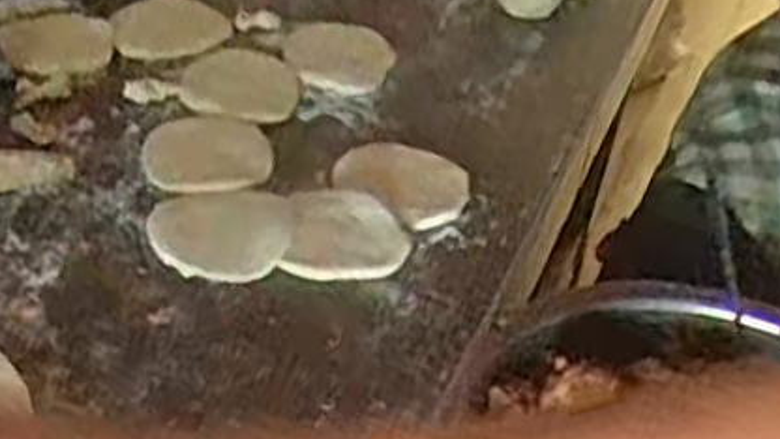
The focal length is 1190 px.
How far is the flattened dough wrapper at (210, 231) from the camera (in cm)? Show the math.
Edges: (145, 236), (291, 236)
Real span ≈ 7.4 cm
Span in pixels = 291 - 145 = 146 px
Distance = focal length * real span / span in pixels = 1190 * 7.4 / 146 = 60.3 cm
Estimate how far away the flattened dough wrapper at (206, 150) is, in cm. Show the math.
Edges: (139, 160), (273, 150)
Real span ≈ 7.3 cm
Span in pixels = sqrt((273 - 139)^2 + (160 - 150)^2) = 134 px
Distance = focal length * real span / span in pixels = 1190 * 7.3 / 134 = 64.8 cm
